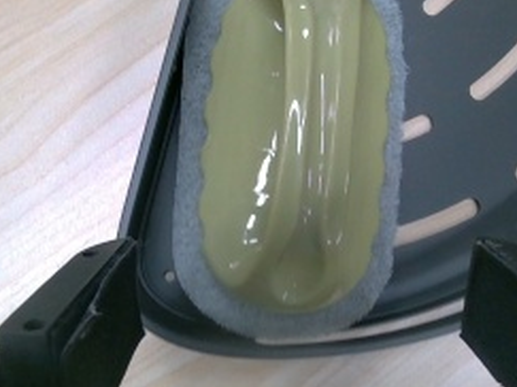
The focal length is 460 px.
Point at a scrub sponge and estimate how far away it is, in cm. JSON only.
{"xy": [284, 234], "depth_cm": 13.8}
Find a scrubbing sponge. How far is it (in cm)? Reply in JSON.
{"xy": [243, 311], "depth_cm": 15.6}
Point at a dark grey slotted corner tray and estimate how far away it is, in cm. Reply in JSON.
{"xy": [462, 160], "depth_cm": 19.3}
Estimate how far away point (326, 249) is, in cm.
14.3
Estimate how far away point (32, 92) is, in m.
0.175
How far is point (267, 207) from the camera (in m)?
0.140
